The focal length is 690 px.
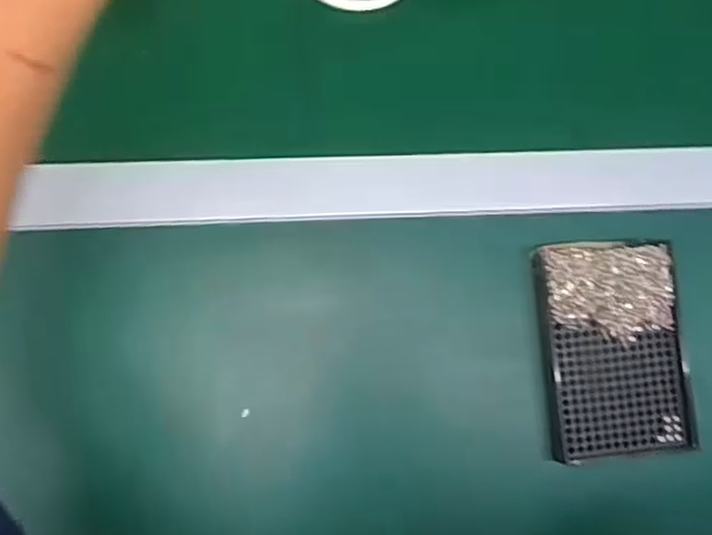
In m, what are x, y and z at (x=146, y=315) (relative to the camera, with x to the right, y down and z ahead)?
(-0.160, 0.036, 0.546)

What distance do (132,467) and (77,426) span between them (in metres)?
0.05

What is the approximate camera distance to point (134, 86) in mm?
522

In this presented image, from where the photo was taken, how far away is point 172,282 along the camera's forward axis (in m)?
0.55

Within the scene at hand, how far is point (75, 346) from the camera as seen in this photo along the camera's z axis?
52.5 cm

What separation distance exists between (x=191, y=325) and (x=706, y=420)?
0.54 meters

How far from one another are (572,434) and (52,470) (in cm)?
36.4

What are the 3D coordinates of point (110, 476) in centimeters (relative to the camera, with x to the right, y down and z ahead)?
(-18.0, 15.4, 52.7)

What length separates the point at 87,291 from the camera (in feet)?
1.73

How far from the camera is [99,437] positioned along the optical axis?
52.8 centimetres

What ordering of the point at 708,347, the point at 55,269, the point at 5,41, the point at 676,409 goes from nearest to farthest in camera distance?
1. the point at 5,41
2. the point at 676,409
3. the point at 55,269
4. the point at 708,347

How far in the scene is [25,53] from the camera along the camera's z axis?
1.052 ft

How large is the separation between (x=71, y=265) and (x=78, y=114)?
10.8 cm

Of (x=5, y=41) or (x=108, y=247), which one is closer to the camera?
(x=5, y=41)

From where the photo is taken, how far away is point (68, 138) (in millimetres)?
511

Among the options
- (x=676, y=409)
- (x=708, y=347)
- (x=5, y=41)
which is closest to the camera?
(x=5, y=41)

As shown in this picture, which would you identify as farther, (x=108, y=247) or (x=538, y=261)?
(x=108, y=247)

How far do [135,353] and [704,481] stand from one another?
0.60 m

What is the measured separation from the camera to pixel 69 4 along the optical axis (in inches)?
13.06

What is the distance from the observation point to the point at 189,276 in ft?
1.81

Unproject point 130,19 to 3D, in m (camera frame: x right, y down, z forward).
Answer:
(-0.161, -0.177, 0.509)

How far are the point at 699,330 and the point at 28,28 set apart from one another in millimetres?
650
